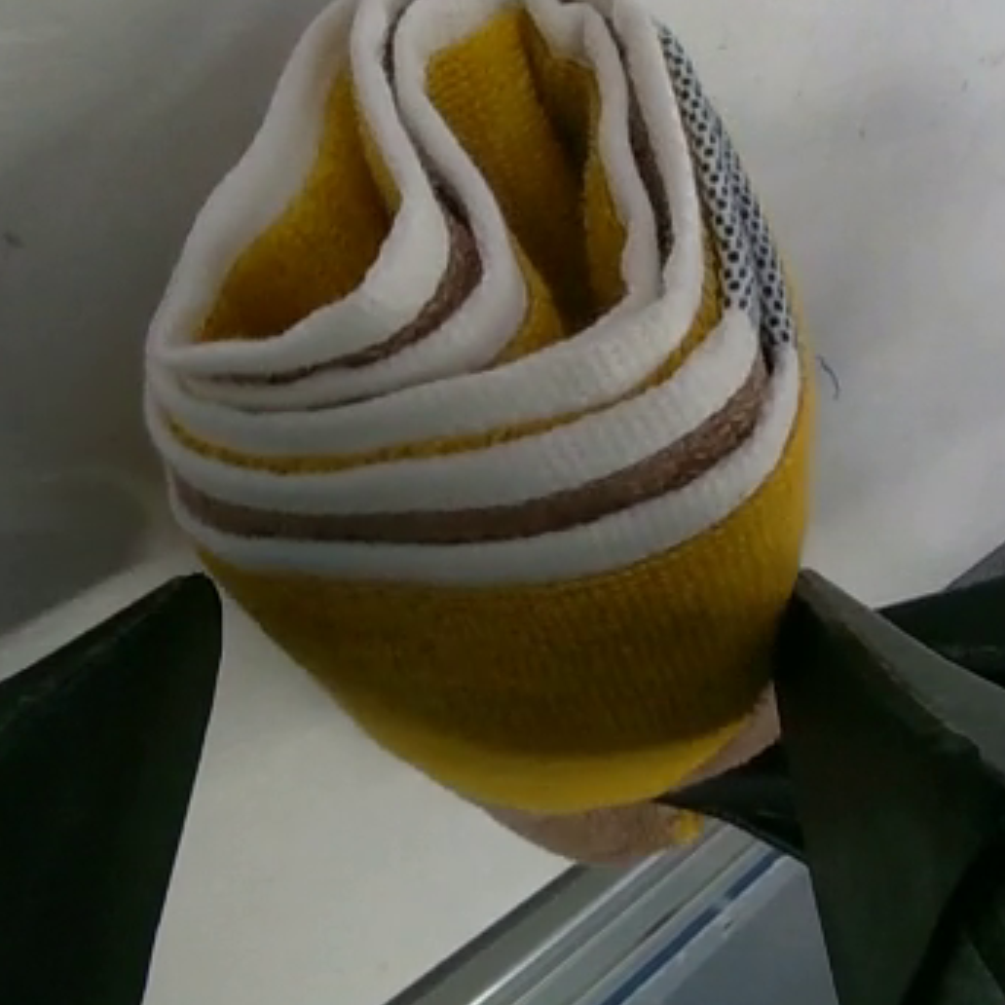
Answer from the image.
How wide must the gripper open to fit around the towel, in centimeters? Format: JSON
Answer:
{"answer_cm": 7.2}
The towel is how far from the camera, in centimeters? Format: JSON
Answer:
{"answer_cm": 10.5}
